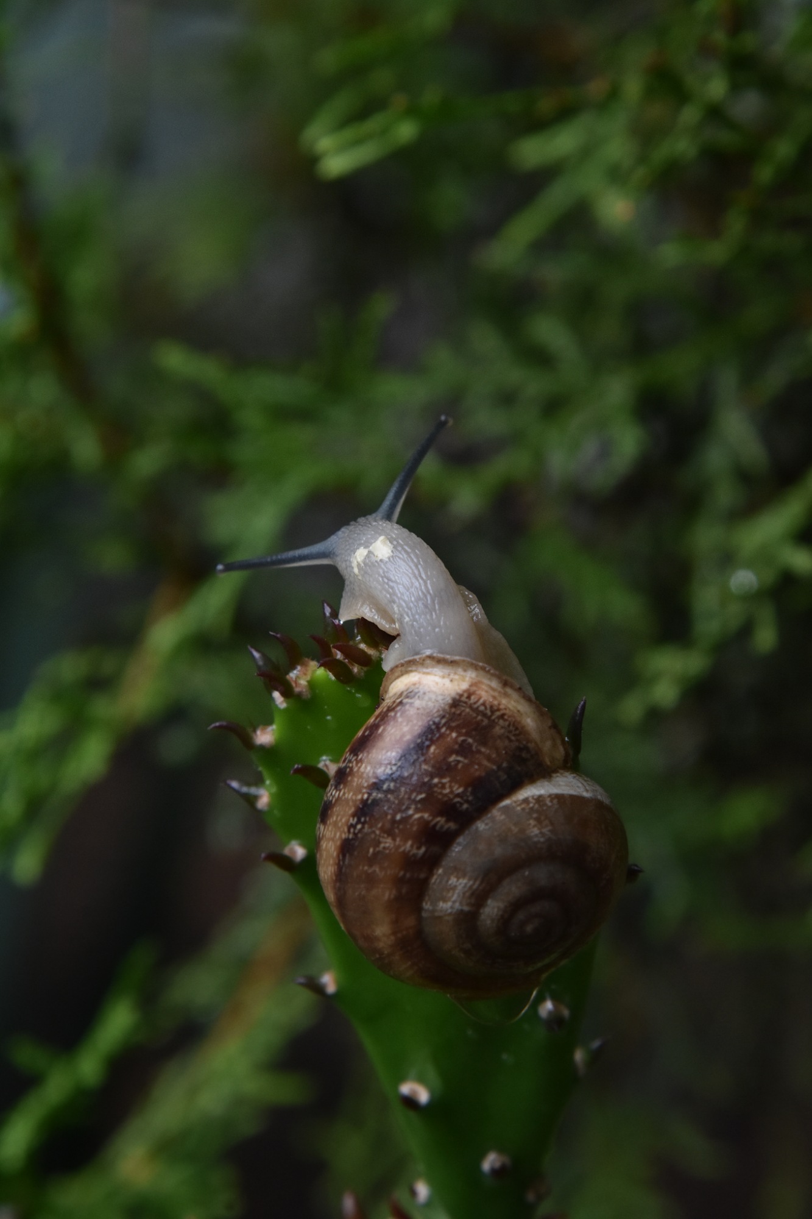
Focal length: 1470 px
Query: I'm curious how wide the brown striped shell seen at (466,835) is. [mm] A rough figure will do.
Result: 27 millimetres.
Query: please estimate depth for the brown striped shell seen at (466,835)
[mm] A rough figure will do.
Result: 114 millimetres.
